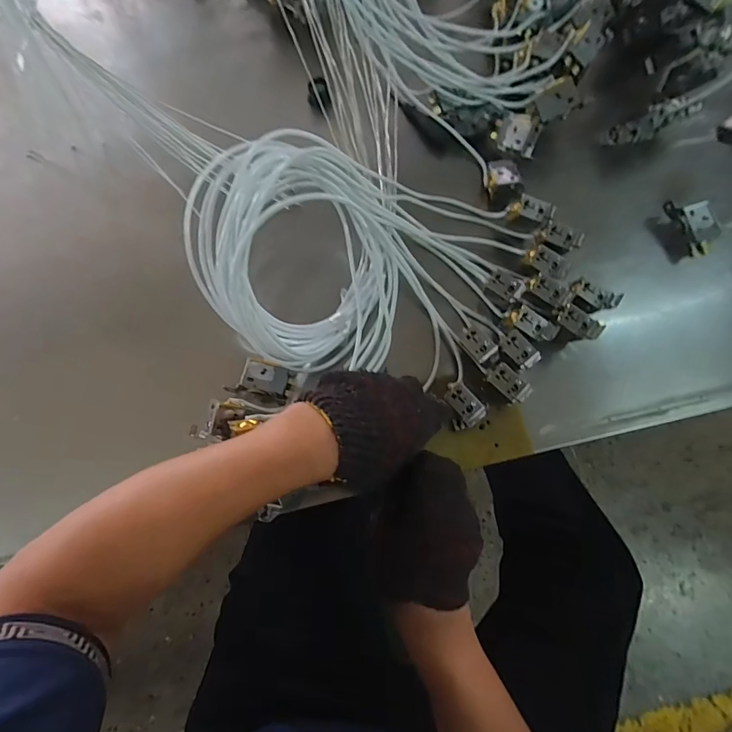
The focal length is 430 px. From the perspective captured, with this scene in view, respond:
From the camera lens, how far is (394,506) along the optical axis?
360mm

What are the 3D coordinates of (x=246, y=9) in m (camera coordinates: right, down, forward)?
(-0.185, -0.553, 0.661)

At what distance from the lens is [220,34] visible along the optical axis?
0.66 meters

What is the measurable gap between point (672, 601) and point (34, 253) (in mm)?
1425

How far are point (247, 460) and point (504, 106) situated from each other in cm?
51.2

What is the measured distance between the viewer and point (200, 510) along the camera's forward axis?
287 millimetres

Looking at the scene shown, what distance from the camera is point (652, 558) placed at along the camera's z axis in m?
1.03

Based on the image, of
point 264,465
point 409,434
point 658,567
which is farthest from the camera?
point 658,567

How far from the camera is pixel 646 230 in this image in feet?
1.65

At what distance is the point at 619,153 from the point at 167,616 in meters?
1.42

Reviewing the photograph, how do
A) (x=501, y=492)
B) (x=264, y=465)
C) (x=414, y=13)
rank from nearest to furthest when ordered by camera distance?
(x=264, y=465)
(x=414, y=13)
(x=501, y=492)

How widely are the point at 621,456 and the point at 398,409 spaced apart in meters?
1.02

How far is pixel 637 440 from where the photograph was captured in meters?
1.09

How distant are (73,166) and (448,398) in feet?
1.83

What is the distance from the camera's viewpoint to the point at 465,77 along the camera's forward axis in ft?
1.71

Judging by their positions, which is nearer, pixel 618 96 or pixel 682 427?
pixel 618 96

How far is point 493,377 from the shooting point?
0.39 m

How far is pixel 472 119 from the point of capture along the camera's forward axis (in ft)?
1.73

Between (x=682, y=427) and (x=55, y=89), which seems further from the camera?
(x=682, y=427)

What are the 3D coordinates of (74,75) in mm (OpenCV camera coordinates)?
(-349, -347, 510)

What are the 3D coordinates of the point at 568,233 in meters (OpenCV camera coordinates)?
(0.210, -0.137, 0.443)

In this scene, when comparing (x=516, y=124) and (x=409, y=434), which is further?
(x=516, y=124)

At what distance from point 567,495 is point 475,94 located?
1.989 feet
